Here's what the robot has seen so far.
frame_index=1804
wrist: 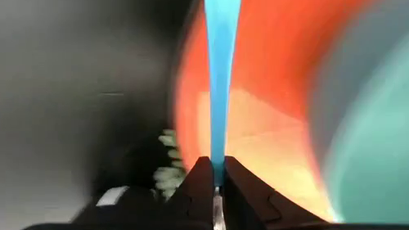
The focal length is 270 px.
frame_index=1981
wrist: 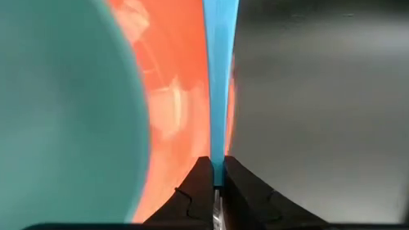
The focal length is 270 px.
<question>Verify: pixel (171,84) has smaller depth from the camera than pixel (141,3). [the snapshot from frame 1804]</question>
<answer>no</answer>
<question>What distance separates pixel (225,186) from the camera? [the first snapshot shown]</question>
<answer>8.6 cm</answer>
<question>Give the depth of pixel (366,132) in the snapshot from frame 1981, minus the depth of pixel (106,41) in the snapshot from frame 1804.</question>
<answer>14.9 cm</answer>
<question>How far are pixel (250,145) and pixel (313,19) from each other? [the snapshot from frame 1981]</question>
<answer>11.4 cm</answer>
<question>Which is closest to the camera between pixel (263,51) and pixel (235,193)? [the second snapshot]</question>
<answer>pixel (235,193)</answer>
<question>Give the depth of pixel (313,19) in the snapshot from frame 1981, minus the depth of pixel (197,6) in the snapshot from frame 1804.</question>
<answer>7.2 cm</answer>
